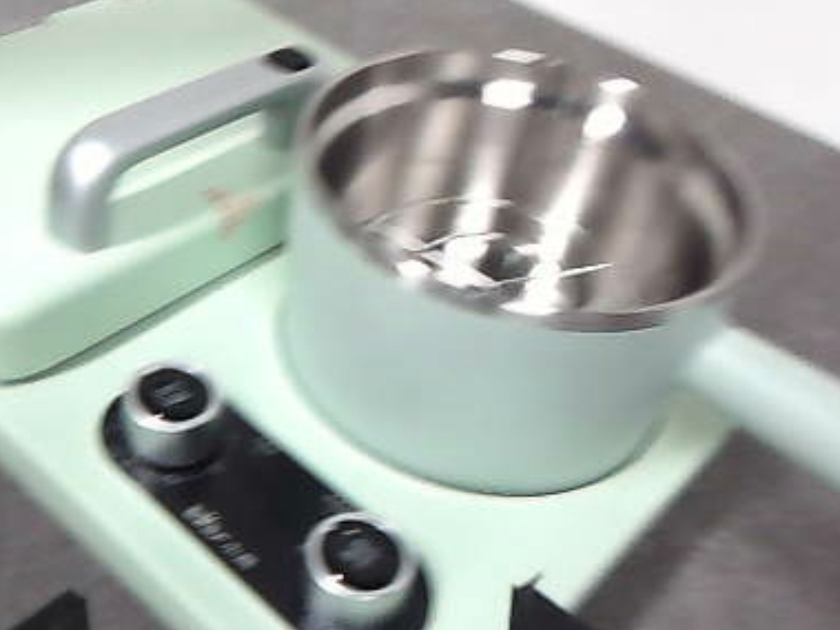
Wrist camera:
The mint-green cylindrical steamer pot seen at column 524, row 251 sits 29.7 centimetres from the gripper's fingertips.
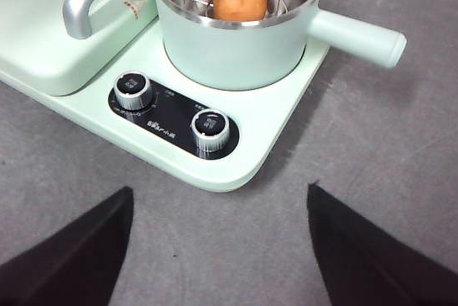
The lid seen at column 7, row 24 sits 34.9 centimetres from the gripper's fingertips.
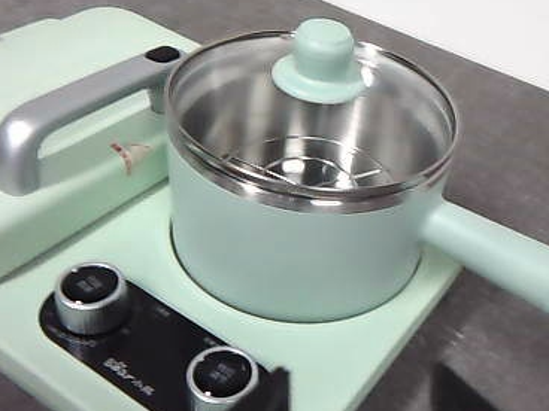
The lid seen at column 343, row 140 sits 29.8 centimetres from the gripper's fingertips.
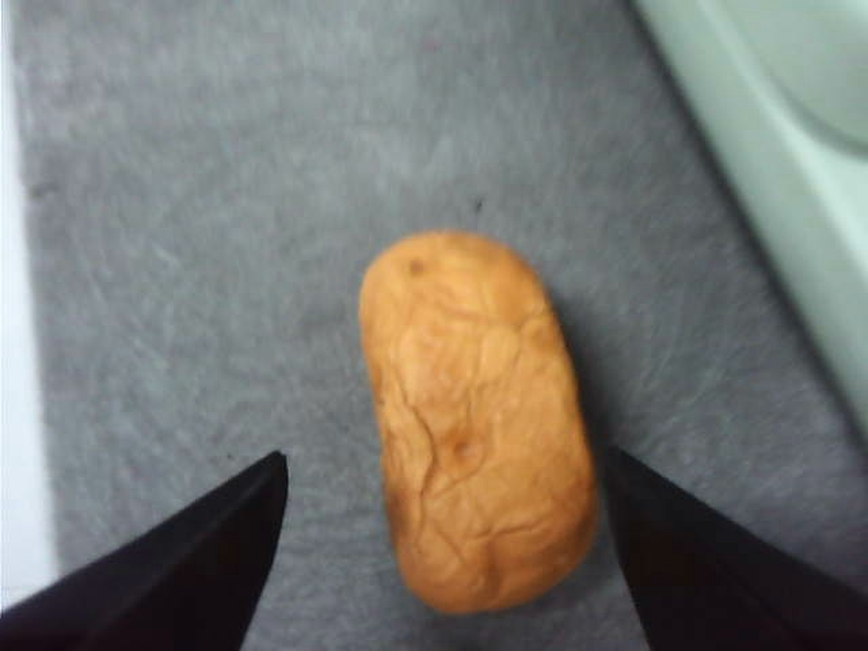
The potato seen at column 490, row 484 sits 0.9 centimetres from the gripper's fingertips.
